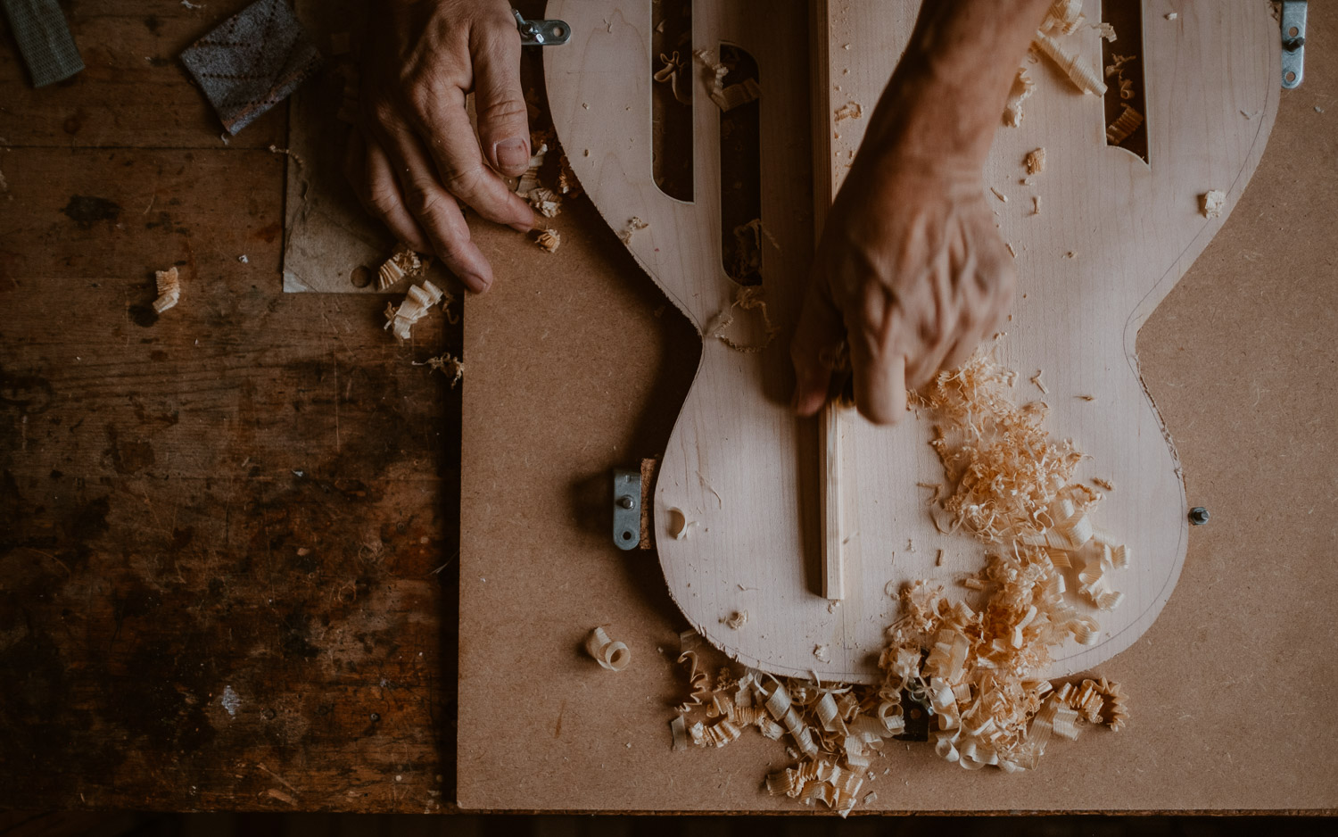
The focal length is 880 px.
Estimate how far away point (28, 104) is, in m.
0.52
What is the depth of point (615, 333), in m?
0.50
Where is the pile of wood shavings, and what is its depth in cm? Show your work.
Pixel: (939, 630)
Endpoints: (795, 799), (1080, 457)
Size in pixels = √((1080 − 795)² + (799 − 457)²) = 445 px
Physical size ≈ 23.0 cm
Depth = focal length × physical size ÷ size in pixels = 880 × 23.0 ÷ 445 = 45.5 cm
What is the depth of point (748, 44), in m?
0.49
